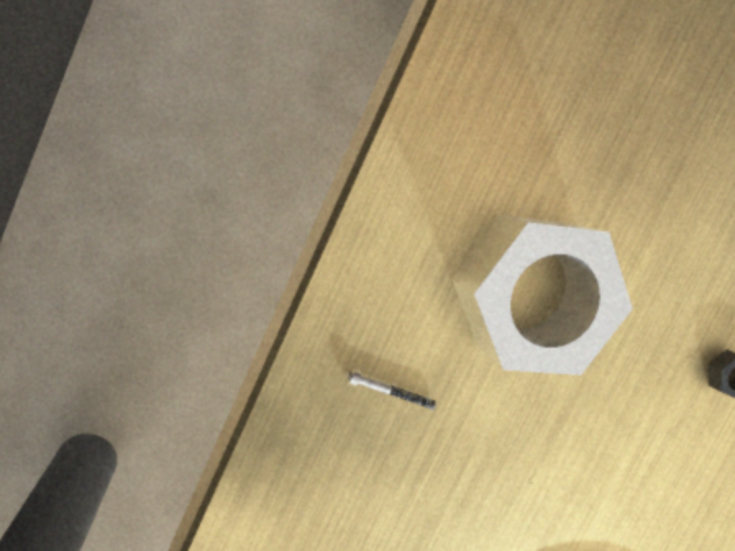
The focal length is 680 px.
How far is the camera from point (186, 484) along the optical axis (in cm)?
110.2

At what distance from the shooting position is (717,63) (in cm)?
19.0

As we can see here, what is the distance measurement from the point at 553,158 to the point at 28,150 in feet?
3.04

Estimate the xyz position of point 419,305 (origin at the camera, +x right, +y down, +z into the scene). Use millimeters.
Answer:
(15, 9, 188)

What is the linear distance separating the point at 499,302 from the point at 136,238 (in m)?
0.93

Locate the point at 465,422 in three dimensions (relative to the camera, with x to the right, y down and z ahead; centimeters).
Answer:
(2.9, 4.4, 19.7)

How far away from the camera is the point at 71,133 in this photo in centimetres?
98.5

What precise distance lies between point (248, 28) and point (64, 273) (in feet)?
1.46

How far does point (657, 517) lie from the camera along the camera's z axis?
0.21 metres

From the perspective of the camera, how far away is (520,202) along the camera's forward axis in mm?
188

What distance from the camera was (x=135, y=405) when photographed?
1066 millimetres

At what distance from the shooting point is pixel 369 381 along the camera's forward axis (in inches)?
7.32

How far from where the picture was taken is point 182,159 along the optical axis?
101.4 centimetres
